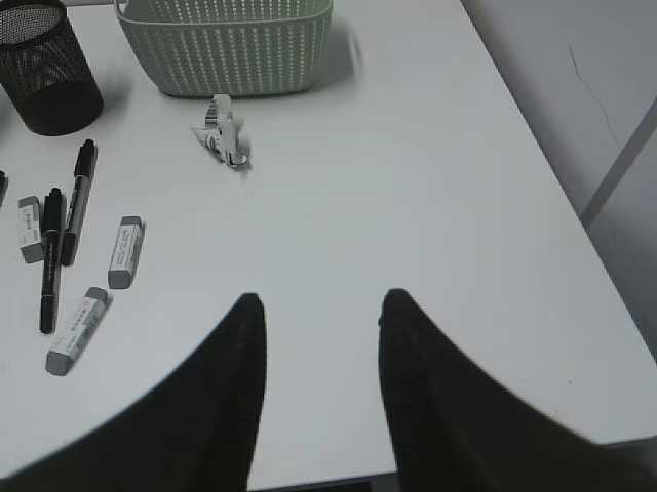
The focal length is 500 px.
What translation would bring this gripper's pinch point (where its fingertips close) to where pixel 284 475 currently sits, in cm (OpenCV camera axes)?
(-2.6, 12.0, 17.5)

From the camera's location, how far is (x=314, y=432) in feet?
1.021

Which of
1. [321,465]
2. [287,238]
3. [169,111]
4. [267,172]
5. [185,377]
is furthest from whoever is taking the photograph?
[169,111]

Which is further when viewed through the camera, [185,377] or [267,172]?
[267,172]

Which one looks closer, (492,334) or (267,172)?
(492,334)

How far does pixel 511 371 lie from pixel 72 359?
11.46 inches

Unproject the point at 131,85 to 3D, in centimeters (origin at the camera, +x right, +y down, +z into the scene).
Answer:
(-20.3, -14.5, 51.8)

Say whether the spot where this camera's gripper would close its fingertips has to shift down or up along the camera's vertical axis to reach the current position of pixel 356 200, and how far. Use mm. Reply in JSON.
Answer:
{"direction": "up", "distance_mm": 48}

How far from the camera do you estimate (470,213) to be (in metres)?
0.416

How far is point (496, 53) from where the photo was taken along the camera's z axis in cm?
56.6

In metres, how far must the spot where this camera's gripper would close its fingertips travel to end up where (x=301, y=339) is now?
0.234

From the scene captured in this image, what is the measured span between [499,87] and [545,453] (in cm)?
50.7

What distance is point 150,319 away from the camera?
1.174 feet

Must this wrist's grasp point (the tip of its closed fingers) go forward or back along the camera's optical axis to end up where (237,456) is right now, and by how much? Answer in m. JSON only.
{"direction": "back", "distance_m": 0.034}

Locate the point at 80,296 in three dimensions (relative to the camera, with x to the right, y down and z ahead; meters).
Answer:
(-0.182, 0.051, 0.370)

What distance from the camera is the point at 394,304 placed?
11.0 cm

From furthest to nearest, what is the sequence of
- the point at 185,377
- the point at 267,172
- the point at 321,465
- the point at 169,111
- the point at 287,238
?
the point at 169,111
the point at 267,172
the point at 287,238
the point at 321,465
the point at 185,377

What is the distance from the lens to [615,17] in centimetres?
37.8

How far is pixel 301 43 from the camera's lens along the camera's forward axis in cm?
45.8

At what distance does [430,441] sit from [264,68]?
1.452ft

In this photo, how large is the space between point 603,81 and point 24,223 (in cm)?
46.7

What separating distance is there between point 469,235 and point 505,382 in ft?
0.393

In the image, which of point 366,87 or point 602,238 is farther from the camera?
point 366,87

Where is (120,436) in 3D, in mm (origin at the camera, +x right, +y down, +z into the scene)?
(-27, 27, 66)

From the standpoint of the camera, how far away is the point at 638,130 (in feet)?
1.207

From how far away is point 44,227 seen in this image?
39.7cm

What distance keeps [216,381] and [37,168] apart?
443 mm
